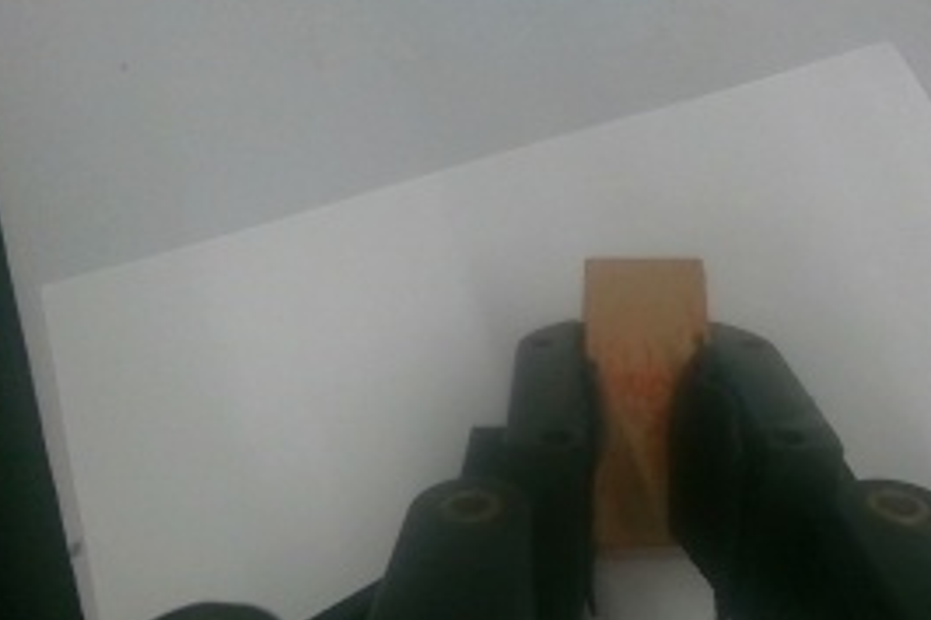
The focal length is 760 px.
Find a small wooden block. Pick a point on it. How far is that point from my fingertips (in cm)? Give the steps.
Where the fingertips would meet: pixel (636, 411), depth ≈ 11.2 cm
Small wooden block: pixel (642, 292), depth ≈ 9.2 cm
Ahead = object depth - fingertip depth = 9.2 - 11.2 = -2.0 cm
Right of the fingertips ≈ -0.1 cm
Down from the fingertips ≈ -1.6 cm
Straight-line distance = sqrt(ahead^2 + right^2 + down^2) = sqrt((-2.0)^2 + (-0.1)^2 + (-1.6)^2) = 2.6 cm
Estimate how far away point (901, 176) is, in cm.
12.7
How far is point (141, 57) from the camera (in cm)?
12.4
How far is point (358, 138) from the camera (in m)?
0.123
